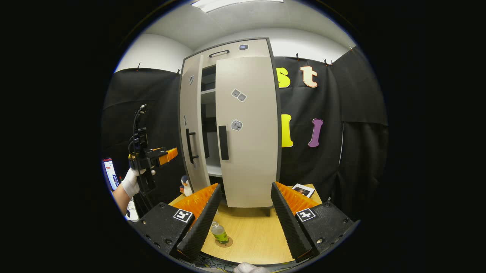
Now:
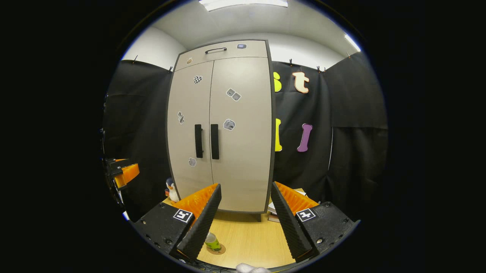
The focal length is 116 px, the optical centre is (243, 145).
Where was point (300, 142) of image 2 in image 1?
[311, 137]
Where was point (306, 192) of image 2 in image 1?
[316, 188]
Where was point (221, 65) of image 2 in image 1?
[225, 67]
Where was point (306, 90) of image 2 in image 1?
[315, 84]
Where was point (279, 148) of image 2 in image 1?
[290, 144]
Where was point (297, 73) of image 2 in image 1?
[304, 68]
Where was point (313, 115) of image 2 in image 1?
[323, 110]
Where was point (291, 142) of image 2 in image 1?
[302, 138]
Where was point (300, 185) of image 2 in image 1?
[311, 180]
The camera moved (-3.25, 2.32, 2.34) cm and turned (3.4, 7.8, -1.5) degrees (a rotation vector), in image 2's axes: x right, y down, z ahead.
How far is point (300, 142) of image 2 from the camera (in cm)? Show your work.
In image 1: (311, 137)
Lens distortion: too large to triangulate
Depth ~ 97.6 cm
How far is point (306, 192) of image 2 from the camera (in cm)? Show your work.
In image 1: (316, 188)
Lens distortion: too large to triangulate
Depth ~ 104.2 cm
